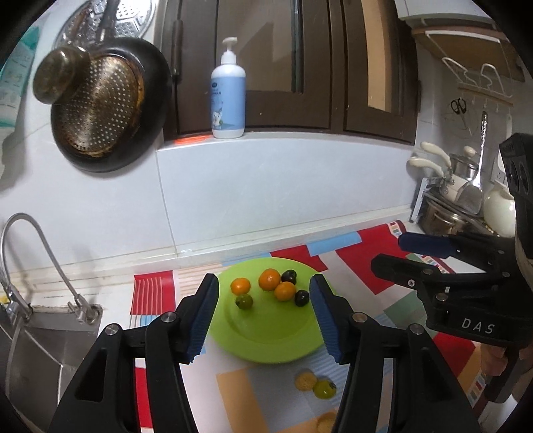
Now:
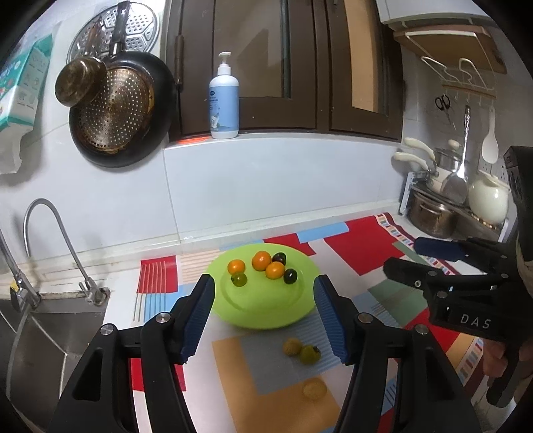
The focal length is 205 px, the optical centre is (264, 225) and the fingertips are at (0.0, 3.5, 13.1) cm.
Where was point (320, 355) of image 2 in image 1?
[336, 390]
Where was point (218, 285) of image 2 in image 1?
[221, 304]
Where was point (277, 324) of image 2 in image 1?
[289, 356]
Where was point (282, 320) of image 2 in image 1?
[295, 352]
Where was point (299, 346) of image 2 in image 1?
[314, 381]
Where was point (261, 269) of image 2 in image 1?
[268, 288]
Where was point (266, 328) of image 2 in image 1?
[277, 361]
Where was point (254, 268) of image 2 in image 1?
[260, 288]
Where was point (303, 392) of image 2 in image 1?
[318, 429]
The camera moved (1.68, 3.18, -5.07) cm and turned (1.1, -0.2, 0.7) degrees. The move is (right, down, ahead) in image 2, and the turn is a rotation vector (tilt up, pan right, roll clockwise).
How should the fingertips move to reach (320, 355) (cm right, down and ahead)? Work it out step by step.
In image 1: (336, 390)
Lens distortion: too large to triangulate
Estimated depth: about 22.7 cm
Right of the camera: about 7.6 cm
Down from the camera: about 17.4 cm
Offset = (right, down, depth) - fingertips = (7.6, 17.4, 22.7) - (0.0, 3.5, 13.1) = (7.6, 13.9, 9.6) cm
If I closed now, would that point be between the fingertips? no
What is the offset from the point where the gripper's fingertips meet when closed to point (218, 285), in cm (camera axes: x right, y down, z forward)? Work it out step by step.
In image 1: (221, 304)
Lens distortion: too large to triangulate
Estimated depth: about 35.3 cm
Right of the camera: about -8.3 cm
Down from the camera: about 10.8 cm
Offset = (right, down, depth) - fingertips = (-8.3, 10.8, 35.3) - (0.0, 3.5, 13.1) = (-8.3, 7.3, 22.2) cm
If I closed now, would that point be between the fingertips? no
